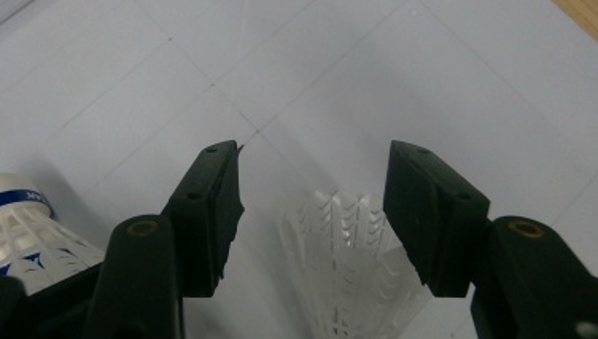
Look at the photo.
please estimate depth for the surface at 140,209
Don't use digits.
Fifteen centimetres
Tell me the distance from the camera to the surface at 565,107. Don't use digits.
Seventeen centimetres
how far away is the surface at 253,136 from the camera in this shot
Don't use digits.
Fifteen centimetres
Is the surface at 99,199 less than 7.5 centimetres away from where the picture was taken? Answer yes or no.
No
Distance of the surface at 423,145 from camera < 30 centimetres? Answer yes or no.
Yes
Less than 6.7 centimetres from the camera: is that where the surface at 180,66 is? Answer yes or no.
No
